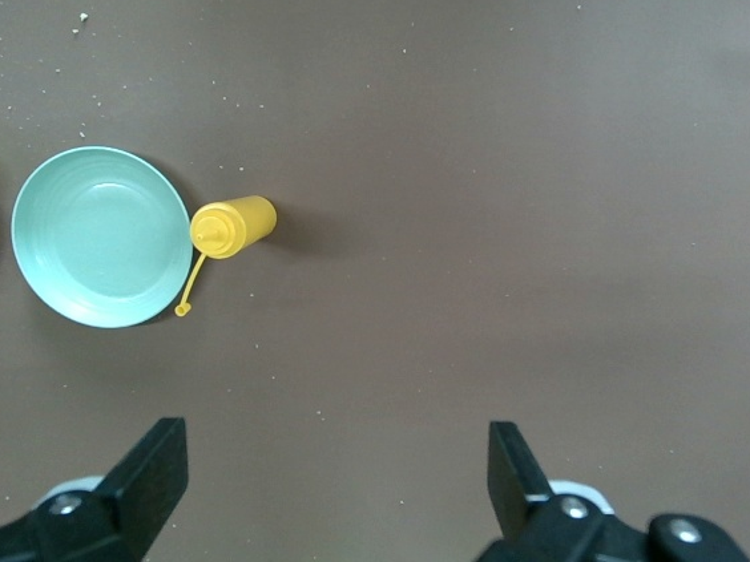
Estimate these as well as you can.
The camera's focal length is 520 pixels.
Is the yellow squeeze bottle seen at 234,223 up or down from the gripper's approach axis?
up
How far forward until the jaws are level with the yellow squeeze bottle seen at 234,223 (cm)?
26.9 centimetres
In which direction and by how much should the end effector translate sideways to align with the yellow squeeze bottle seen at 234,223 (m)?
0.104 metres left
